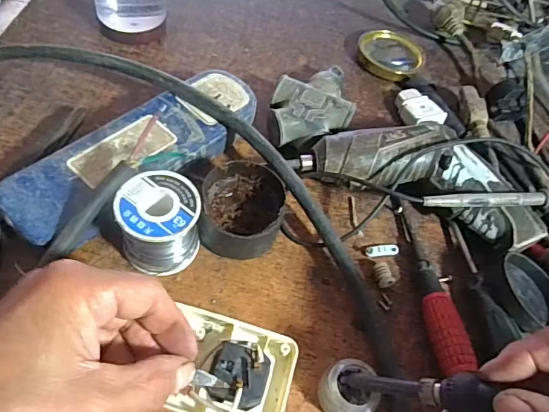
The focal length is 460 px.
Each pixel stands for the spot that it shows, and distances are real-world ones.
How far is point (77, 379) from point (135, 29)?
1.181 feet

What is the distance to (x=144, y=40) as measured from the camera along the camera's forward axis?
0.441 m

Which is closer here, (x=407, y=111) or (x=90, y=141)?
(x=90, y=141)

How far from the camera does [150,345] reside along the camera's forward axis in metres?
0.242

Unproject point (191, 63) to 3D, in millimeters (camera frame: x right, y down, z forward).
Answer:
(-80, -134, 431)

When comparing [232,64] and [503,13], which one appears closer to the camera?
[232,64]

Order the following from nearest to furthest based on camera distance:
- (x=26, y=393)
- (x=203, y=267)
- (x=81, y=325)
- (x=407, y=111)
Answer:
(x=26, y=393), (x=81, y=325), (x=203, y=267), (x=407, y=111)

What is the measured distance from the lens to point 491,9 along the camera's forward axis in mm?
538

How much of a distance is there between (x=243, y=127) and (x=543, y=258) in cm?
24.6

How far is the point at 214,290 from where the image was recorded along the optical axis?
1.004ft

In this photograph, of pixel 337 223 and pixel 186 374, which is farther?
pixel 337 223

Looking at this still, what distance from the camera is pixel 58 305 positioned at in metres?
0.192

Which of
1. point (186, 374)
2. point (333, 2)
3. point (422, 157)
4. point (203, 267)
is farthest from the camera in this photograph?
point (333, 2)

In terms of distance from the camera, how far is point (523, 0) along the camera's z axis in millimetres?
512

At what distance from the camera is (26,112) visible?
0.367m

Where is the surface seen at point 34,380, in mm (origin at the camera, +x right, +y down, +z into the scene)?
(-98, 71, 180)

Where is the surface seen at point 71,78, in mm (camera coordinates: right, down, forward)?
(-180, -112, 397)

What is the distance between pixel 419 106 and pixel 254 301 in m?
0.236

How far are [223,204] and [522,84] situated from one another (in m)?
0.303

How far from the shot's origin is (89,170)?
0.305 meters

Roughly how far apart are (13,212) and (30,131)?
106mm

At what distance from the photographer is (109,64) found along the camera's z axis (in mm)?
352

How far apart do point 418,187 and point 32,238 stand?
0.283 m
